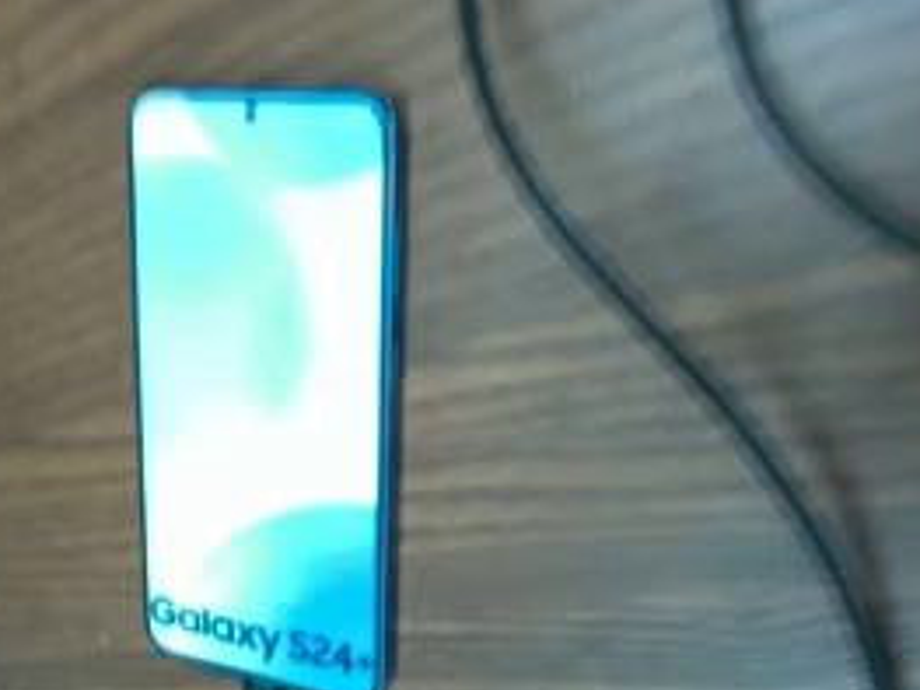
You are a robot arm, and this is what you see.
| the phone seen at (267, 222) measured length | 15.8 centimetres |
